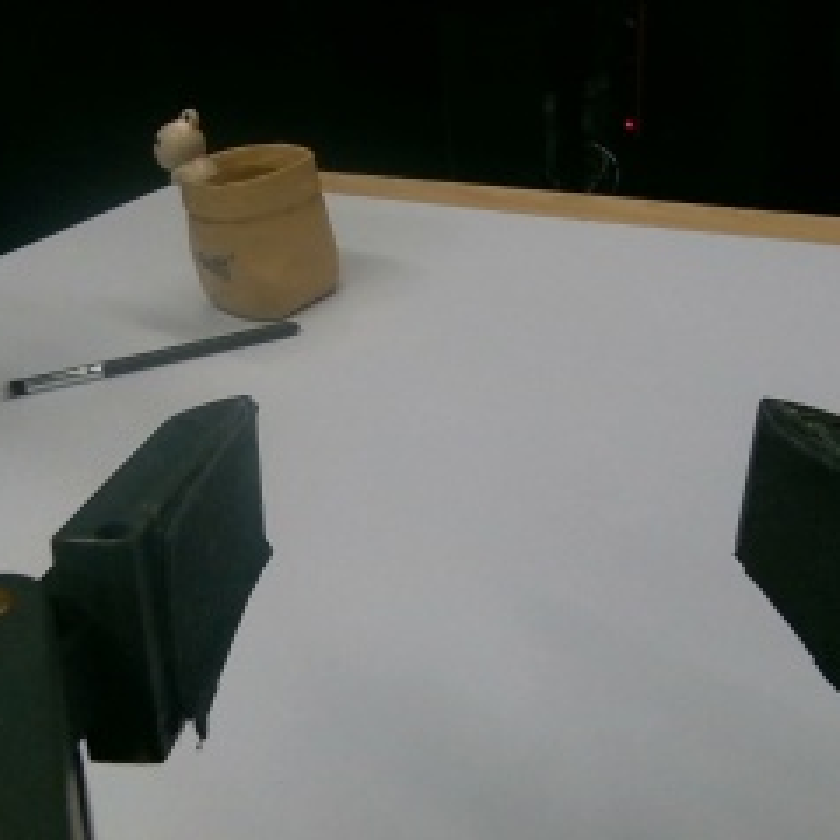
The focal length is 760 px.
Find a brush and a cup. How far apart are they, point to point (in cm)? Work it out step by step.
Brush: at (152, 362), depth ≈ 38.8 cm
Cup: at (260, 229), depth ≈ 38.6 cm
Gap in the image plane ≈ 8.7 cm
Depth gap = 38.8 - 38.6 = 0.2 cm
Distance = √(gap in the image plane² + depth gap²) = √(8.7² + 0.2²) = 8.7 cm
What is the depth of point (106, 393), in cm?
37.0
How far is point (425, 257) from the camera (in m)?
0.46
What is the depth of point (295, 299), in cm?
41.1
